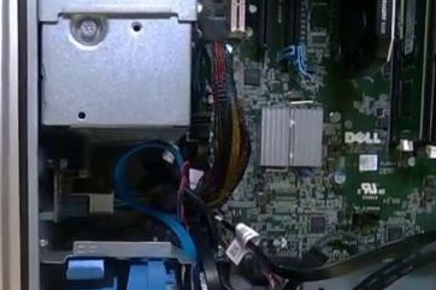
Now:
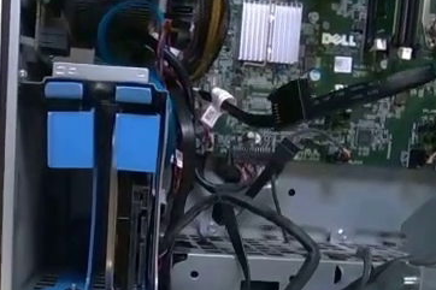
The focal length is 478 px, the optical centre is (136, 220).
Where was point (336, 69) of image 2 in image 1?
[361, 167]
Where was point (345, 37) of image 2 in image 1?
[369, 135]
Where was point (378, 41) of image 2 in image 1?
[404, 142]
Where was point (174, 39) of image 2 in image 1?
[194, 157]
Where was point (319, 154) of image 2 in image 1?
[349, 254]
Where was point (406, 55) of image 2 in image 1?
[435, 154]
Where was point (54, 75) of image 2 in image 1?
[75, 253]
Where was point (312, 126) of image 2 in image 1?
[340, 228]
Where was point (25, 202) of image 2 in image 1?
out of view
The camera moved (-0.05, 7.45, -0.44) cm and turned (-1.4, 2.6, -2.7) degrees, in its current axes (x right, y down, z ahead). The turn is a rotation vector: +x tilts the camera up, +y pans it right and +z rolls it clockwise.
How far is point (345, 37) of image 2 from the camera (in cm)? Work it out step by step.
Same point in image 1: (369, 135)
Lens distortion: small
Without the rotation = (369, 135) rotated by (1.4, -2.6, 2.7) degrees = (348, 135)
Parallax in y = 135 - 37 = 98 px
Pixels from centre = 135 - 220 = -85 px
Depth = (focal length * move down - pixels from centre * move ahead) / parallax = (478 * 7.45 - (-85) * (-0.44)) / 98 = (3561.1 - 37.4) / 98 = 3523.7 / 98 = 36.0 cm
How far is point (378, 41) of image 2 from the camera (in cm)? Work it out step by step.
Same point in image 1: (404, 142)
Lens distortion: small
Without the rotation = (404, 142) rotated by (1.4, -2.6, 2.7) degrees = (381, 144)
Parallax in y = 144 - 41 = 103 px
Pixels from centre = 144 - 220 = -76 px
Depth = (focal length * move down - pixels from centre * move ahead) / parallax = (478 * 7.45 - (-76) * (-0.44)) / 103 = (3561.1 - 33.44) / 103 = 3527.66 / 103 = 34.2 cm
